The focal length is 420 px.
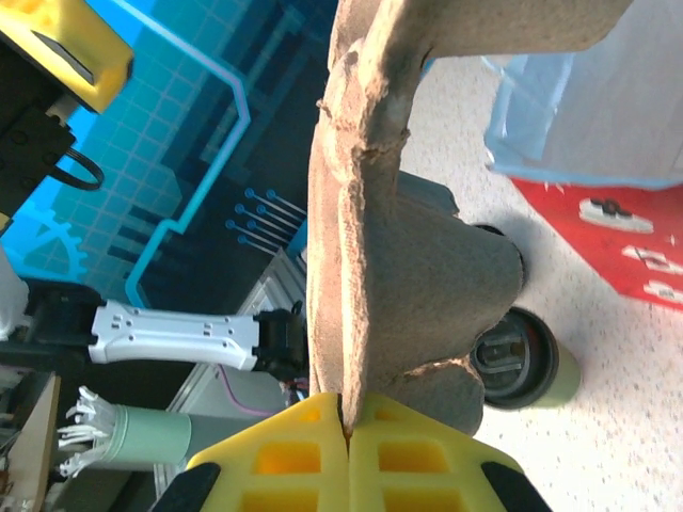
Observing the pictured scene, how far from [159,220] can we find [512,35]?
770 mm

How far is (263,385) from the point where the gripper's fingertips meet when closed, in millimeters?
731

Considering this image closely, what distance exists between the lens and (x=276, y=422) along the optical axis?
0.076 m

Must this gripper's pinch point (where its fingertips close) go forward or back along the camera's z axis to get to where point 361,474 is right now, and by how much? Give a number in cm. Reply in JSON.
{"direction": "back", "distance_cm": 3.3}

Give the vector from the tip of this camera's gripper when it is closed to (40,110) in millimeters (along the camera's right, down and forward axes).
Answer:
(-148, -107, 107)

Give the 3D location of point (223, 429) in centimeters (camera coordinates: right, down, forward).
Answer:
(-23.5, 33.3, 81.8)

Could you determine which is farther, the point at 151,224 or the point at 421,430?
the point at 151,224

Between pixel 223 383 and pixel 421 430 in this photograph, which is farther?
pixel 223 383

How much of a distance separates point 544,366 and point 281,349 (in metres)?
0.331

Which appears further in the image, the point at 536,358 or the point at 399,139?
the point at 536,358

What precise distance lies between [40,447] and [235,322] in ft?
5.745

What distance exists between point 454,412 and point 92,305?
0.489 meters

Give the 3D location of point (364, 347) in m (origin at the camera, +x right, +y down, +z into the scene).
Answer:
(0.004, 0.015, 0.074)

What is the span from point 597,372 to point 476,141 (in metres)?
0.355

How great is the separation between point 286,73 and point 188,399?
73.6 cm

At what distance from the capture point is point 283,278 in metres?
0.846

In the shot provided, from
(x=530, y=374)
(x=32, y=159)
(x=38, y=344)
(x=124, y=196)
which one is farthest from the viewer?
(x=124, y=196)

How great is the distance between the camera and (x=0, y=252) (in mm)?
382

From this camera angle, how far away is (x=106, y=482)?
8.480 feet

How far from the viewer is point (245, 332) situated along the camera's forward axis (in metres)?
0.544

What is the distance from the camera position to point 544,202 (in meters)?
0.262

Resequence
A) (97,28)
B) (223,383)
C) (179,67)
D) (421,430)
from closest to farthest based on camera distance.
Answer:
(421,430) < (97,28) < (179,67) < (223,383)

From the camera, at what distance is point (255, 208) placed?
827mm

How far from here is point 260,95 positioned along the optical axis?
725 millimetres

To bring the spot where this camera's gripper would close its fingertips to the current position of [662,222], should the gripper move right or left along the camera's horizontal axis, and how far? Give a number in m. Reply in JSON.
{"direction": "right", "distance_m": 0.168}

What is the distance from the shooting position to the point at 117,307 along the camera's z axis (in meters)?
0.495

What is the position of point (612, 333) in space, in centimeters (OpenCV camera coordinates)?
(25.8, 7.0, 39.7)
